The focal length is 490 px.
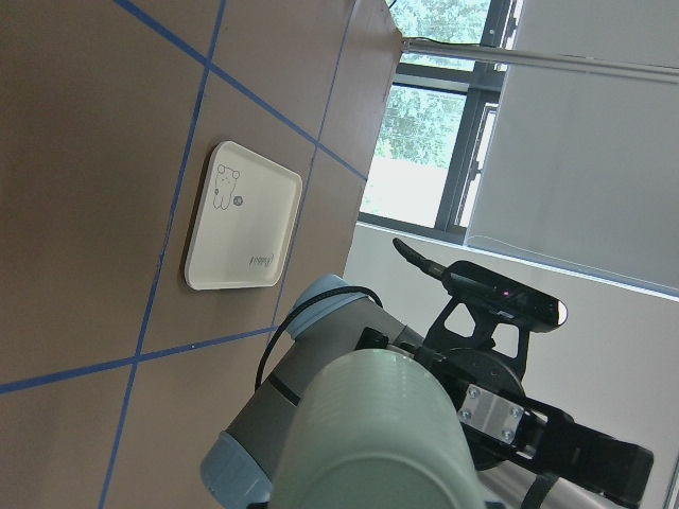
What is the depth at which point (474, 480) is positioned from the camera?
13.6cm

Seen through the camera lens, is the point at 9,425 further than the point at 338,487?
Yes

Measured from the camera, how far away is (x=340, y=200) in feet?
4.01

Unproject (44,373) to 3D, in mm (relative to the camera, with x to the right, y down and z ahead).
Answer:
(-312, 124, 518)

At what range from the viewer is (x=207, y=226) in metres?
0.72

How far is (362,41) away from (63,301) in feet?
2.77

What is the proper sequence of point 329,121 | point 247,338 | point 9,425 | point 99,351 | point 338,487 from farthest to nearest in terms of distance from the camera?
point 329,121 → point 247,338 → point 99,351 → point 9,425 → point 338,487

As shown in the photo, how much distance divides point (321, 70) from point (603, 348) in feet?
5.99

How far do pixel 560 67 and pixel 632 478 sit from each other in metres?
1.23

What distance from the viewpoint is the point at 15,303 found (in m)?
0.47

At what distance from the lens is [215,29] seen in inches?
24.87

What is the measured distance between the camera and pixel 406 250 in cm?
39.5

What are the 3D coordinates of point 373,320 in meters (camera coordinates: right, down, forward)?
(0.032, 0.059, 0.451)

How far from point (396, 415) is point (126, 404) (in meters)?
0.61

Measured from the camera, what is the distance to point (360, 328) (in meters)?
0.45

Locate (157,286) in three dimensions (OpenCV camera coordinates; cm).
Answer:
(-24.1, 4.0, 65.3)

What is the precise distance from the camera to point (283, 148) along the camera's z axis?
88.2 cm

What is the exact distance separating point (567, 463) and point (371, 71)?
1090 millimetres

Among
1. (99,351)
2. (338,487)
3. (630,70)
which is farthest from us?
(630,70)

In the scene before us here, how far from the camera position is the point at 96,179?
0.52 metres

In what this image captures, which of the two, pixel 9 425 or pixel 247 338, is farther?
pixel 247 338

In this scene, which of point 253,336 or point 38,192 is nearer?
point 38,192

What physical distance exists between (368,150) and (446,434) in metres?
1.22
